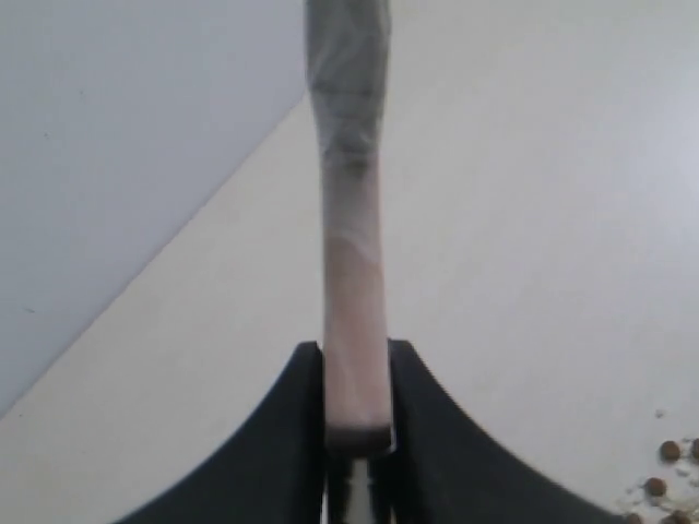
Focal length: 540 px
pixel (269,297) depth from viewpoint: 14.6 inches
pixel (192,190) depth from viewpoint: 18.0 inches
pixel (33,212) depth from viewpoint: 14.5 inches
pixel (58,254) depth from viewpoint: 15.5 inches
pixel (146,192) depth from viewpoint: 16.8 inches
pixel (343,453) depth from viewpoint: 3.6 inches
